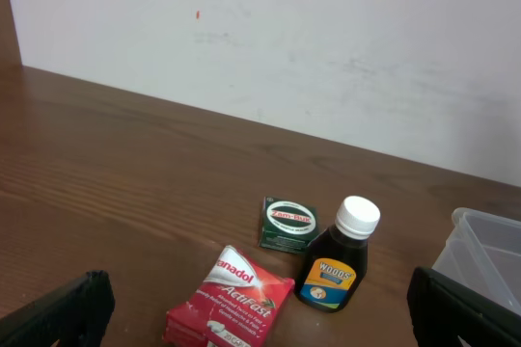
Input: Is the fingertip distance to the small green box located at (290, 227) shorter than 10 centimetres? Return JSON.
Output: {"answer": false}
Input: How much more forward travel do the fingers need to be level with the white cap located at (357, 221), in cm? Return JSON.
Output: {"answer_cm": 12.1}
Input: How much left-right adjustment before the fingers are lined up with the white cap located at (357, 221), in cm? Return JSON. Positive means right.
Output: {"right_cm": 7.7}
